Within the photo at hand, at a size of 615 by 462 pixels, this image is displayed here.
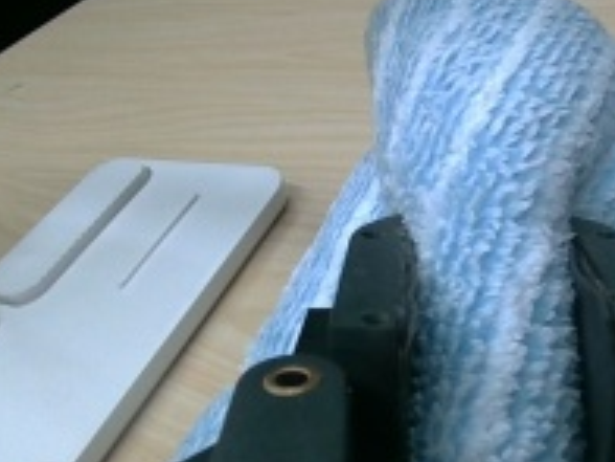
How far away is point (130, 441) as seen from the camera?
0.801 ft

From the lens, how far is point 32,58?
64.9cm

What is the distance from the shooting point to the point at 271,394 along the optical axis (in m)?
0.068

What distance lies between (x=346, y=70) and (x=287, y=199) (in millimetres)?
113

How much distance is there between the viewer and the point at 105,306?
0.287 metres

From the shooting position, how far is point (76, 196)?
36.3 cm

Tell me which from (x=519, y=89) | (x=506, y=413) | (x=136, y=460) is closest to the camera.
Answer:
(x=506, y=413)

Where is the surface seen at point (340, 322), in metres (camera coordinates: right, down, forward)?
(0.004, 0.010, 0.073)

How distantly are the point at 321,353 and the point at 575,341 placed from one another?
31mm

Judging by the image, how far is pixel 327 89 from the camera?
0.382 m

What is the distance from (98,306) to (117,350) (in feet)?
0.101

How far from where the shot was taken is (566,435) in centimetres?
7.5

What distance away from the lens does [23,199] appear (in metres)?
0.424

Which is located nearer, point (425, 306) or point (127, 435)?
point (425, 306)

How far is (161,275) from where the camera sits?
0.941 feet

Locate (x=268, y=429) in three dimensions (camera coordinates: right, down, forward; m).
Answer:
(-0.003, 0.018, 0.063)

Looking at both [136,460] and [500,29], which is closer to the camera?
[500,29]

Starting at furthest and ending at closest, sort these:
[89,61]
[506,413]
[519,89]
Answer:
[89,61], [519,89], [506,413]

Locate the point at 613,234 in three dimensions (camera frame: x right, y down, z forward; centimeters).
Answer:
(4.2, 0.0, 8.8)

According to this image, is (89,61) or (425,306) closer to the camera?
(425,306)

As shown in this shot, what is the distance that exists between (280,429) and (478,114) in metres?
0.055

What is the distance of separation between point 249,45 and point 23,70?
25.3cm
